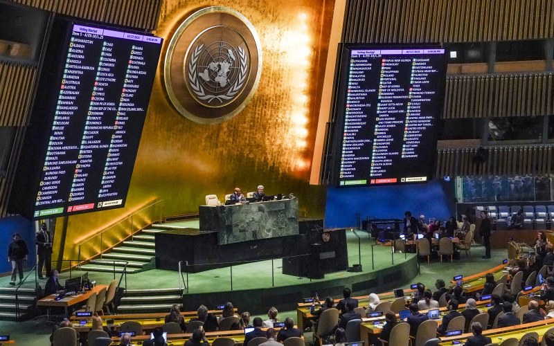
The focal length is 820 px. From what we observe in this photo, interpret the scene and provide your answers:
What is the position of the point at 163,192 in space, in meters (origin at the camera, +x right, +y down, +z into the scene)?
(-2.99, 0.52, 21.62)

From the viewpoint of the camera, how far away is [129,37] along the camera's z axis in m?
16.2

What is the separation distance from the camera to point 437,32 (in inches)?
866

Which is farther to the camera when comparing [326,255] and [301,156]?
[301,156]

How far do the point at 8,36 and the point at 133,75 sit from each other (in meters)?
2.60

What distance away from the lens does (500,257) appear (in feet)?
75.4

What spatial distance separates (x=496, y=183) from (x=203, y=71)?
35.4 ft

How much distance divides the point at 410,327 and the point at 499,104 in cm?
1205

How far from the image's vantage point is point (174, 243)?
752 inches

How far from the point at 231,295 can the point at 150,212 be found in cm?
510

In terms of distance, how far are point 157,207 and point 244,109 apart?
11.9ft

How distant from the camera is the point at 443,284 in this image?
15438mm

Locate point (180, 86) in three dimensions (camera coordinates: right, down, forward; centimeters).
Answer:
(-248, -221, 2112)

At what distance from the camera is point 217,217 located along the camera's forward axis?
1906 cm

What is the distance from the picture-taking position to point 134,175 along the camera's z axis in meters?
20.9

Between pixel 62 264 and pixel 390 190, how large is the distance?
36.4ft

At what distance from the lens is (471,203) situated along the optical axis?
26.6 m

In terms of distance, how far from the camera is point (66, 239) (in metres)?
19.6

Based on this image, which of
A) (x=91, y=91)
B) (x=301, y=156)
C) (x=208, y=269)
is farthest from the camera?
(x=301, y=156)

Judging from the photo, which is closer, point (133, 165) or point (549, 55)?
point (133, 165)

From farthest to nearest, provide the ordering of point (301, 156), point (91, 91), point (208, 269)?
1. point (301, 156)
2. point (208, 269)
3. point (91, 91)

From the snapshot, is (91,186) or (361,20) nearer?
(91,186)

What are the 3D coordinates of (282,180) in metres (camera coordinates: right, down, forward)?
(0.17, 0.21, 23.75)
